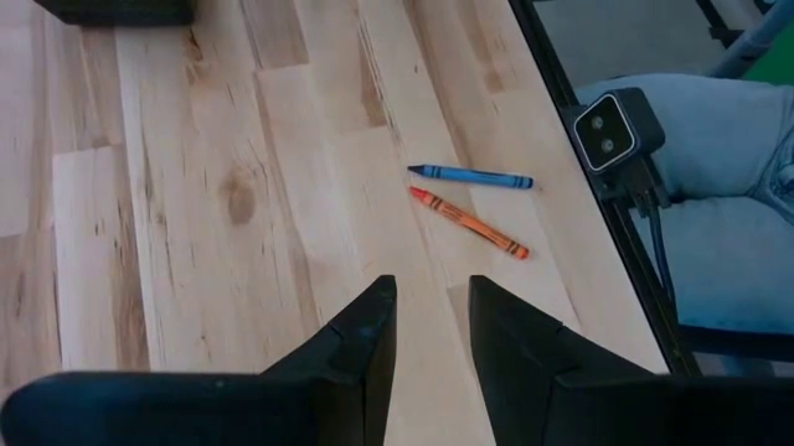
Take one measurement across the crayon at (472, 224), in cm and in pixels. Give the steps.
Physical size ≈ 9.5 cm
Opposite edges: (409, 188), (528, 256)
Apparent size = √((528 - 409)² + (256 - 188)²) = 137 px
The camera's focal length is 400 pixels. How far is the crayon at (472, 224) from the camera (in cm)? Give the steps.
Depth = focal length · physical size / apparent size = 400 · 9.5 / 137 = 27.7 cm
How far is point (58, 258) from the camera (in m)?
0.239
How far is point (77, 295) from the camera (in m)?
0.235
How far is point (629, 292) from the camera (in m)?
0.284
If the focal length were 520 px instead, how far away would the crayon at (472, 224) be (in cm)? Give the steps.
Depth = focal length · physical size / apparent size = 520 · 9.5 / 137 = 36.1 cm
